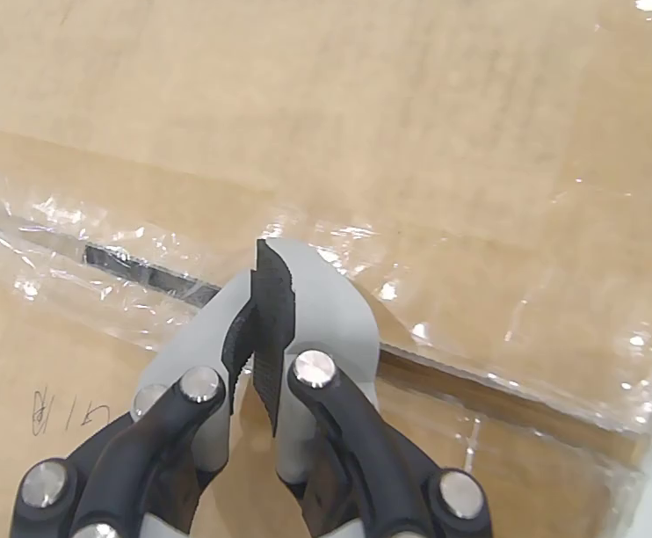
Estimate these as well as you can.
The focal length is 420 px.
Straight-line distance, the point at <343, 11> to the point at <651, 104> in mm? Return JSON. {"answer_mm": 92}
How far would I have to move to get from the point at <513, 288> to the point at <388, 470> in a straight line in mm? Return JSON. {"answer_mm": 63}
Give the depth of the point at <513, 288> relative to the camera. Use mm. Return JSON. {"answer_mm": 113}
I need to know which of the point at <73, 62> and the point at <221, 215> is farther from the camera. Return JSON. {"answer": "point at <73, 62>"}
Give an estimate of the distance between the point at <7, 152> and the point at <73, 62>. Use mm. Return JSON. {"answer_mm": 47}
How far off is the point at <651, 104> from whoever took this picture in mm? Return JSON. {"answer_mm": 111}
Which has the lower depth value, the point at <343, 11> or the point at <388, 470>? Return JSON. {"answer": "point at <388, 470>"}
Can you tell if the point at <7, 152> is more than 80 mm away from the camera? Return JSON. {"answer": true}
